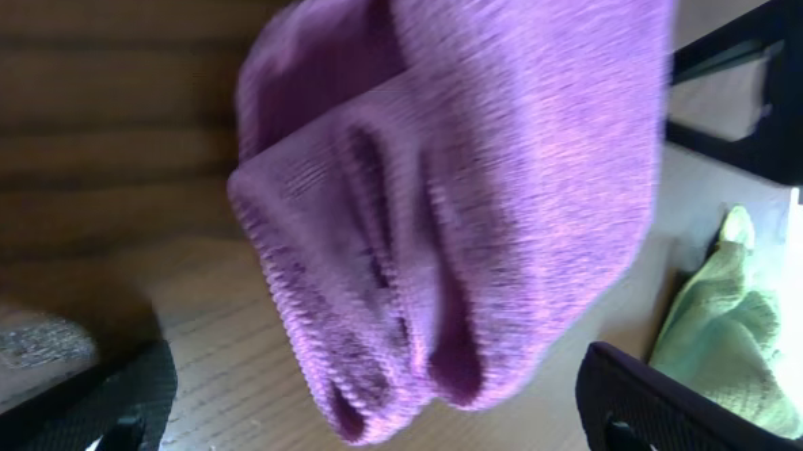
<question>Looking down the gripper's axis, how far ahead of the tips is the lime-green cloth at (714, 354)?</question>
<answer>Approx. 15.2 cm</answer>
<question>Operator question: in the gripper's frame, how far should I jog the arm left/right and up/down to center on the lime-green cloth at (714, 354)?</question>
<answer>Right: 23.3 cm / down: 14.8 cm</answer>
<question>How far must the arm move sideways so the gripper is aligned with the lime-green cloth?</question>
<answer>Right: 23.3 cm</answer>
